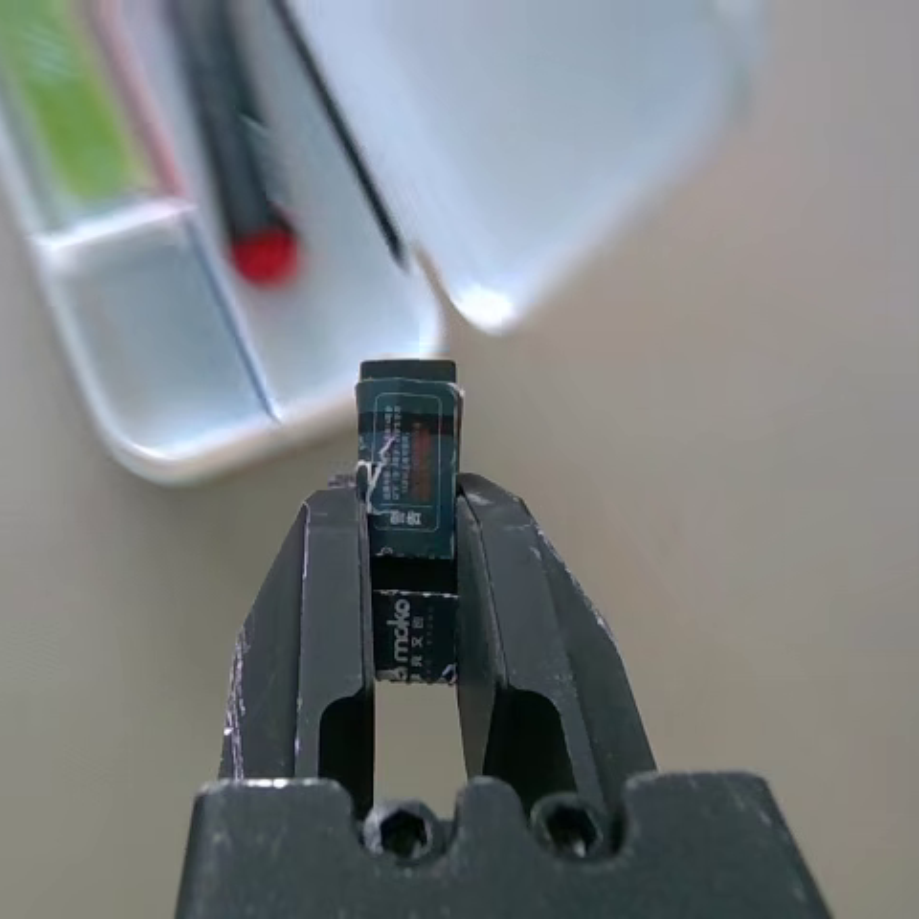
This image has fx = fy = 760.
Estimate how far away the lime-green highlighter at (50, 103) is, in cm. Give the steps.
Physical span ≈ 2.5 cm
Edges: (18, 117), (108, 79)
Span in pixels = sqrt((108 - 18)^2 + (117 - 79)^2) = 98 px
Distance from the camera = focal length * physical span / span in pixels = 760 * 2.5 / 98 = 19.4 cm
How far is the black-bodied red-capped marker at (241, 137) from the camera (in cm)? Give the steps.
Physical span ≈ 1.6 cm
Edges: (208, 146), (267, 132)
Span in pixels = sqrt((267 - 208)^2 + (146 - 132)^2) = 61 px
Distance from the camera = focal length * physical span / span in pixels = 760 * 1.6 / 61 = 19.9 cm
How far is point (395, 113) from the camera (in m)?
0.189
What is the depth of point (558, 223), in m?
0.148
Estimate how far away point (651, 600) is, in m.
0.192
